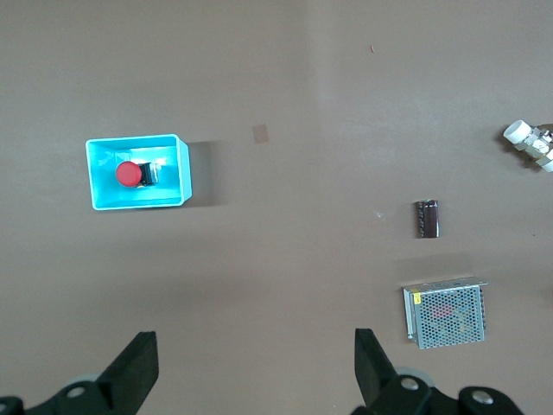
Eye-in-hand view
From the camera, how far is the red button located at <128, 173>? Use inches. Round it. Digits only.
20
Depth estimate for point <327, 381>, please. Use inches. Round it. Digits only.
24
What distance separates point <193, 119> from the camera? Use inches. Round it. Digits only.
22
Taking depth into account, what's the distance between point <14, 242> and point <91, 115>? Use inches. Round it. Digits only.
11
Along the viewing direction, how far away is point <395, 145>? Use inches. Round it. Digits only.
22
